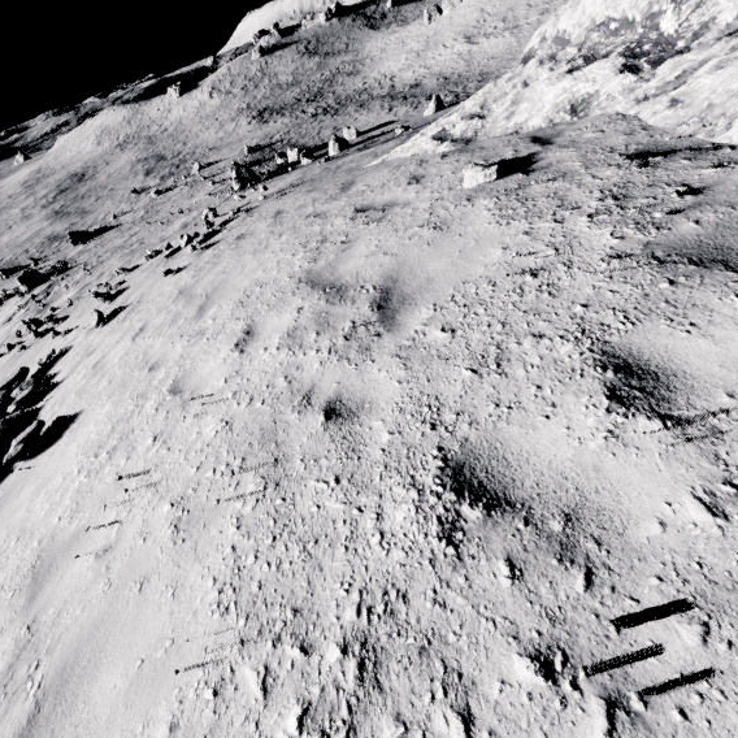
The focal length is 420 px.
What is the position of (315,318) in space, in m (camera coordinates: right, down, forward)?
(-0.60, -0.56, 4.67)

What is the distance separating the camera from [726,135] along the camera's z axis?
3.79 metres

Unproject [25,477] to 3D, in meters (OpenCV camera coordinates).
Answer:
(-4.77, 1.51, 5.88)

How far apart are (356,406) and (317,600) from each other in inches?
55.4

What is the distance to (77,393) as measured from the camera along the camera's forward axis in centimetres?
749

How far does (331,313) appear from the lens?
4.57 meters

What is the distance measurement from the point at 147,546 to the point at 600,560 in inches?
122

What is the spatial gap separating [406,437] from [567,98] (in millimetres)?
6659

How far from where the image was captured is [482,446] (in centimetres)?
244

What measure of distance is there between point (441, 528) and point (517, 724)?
0.84m

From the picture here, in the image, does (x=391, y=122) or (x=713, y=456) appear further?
(x=391, y=122)

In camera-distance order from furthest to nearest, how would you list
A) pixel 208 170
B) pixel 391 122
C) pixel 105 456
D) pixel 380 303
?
pixel 208 170 → pixel 391 122 → pixel 105 456 → pixel 380 303

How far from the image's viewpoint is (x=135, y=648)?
2544mm

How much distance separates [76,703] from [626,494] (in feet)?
10.9

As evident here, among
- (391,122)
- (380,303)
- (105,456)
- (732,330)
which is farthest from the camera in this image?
(391,122)

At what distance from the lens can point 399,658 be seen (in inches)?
72.3

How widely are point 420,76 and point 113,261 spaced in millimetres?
49873

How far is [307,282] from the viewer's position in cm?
556

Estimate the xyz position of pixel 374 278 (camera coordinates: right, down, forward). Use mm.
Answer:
(70, -1019, 4714)

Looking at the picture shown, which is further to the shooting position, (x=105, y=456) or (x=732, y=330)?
(x=105, y=456)

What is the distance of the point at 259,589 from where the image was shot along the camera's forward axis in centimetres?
244

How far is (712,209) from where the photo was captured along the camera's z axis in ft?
9.90

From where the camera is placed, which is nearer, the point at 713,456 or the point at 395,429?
the point at 713,456
